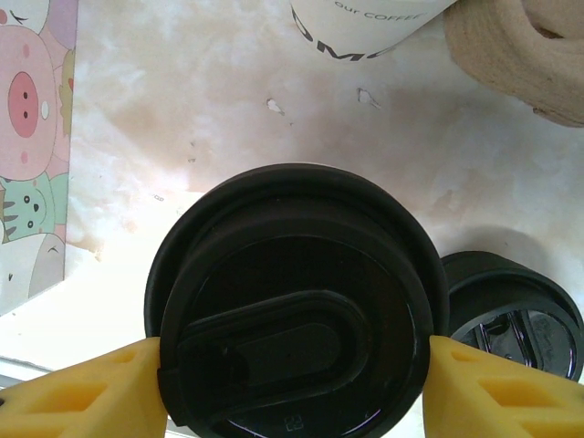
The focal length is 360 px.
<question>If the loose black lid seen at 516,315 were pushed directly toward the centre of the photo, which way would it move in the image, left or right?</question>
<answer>left</answer>
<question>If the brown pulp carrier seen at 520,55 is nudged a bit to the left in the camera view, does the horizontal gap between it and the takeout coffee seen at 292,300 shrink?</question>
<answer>yes</answer>
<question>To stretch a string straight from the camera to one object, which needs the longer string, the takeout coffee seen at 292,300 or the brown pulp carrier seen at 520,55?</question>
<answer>the brown pulp carrier</answer>
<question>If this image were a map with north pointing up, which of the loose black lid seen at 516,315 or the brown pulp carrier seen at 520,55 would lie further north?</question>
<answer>the brown pulp carrier</answer>
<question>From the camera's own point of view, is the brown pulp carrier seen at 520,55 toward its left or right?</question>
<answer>right</answer>
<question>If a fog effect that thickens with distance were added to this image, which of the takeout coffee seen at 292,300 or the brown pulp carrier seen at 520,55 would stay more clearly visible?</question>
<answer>the takeout coffee</answer>
